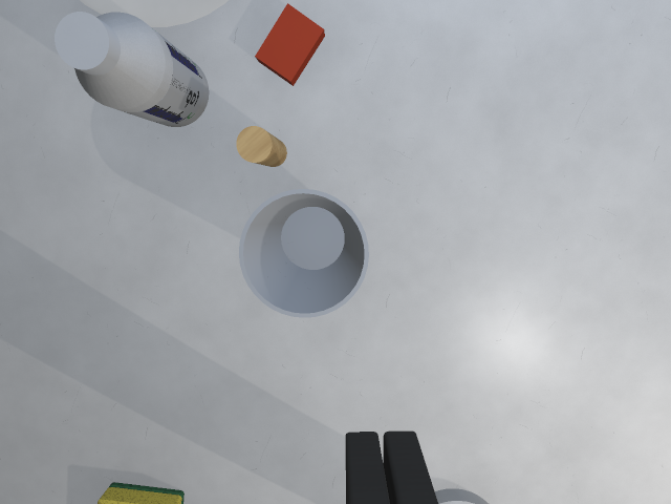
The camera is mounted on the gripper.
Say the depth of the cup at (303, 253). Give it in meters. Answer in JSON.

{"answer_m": 0.403}

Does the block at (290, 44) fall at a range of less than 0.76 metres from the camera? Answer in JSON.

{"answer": true}

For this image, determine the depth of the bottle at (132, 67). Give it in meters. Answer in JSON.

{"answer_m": 0.276}

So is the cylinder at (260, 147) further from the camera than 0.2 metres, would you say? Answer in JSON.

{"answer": true}

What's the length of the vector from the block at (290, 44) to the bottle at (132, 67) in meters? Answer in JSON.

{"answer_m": 0.135}

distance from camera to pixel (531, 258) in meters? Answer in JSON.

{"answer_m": 0.404}

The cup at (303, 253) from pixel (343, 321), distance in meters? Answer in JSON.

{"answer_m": 0.072}

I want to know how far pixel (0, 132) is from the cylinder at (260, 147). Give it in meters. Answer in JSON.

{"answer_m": 0.253}

